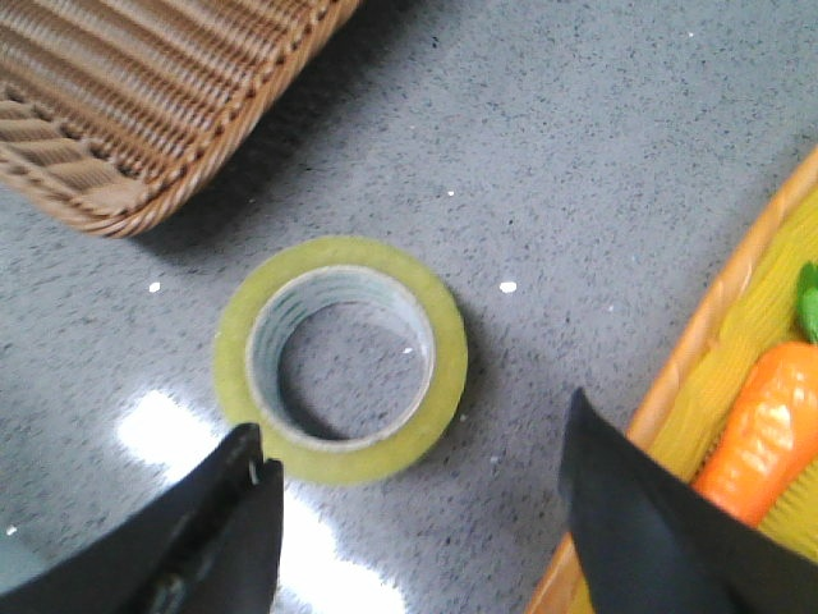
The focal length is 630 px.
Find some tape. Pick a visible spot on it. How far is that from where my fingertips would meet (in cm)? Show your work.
Where the fingertips would meet: at (421, 465), depth ≈ 11.7 cm
Tape: at (320, 274), depth ≈ 28.5 cm
Ahead = object depth − fingertip depth = 28.5 − 11.7 = 16.8 cm
Right of the fingertips ≈ -4.2 cm
Down from the fingertips ≈ -4.0 cm
Distance = √(ahead² + right² + down²) = √(16.8² + (-4.2)² + (-4.0)²) = 17.8 cm
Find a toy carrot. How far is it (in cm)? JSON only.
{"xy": [768, 444], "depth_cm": 26.4}
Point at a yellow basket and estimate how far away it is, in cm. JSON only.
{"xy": [743, 316], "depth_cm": 27.2}
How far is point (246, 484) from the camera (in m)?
0.097
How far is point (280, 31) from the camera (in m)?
0.359
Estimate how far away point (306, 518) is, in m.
0.298
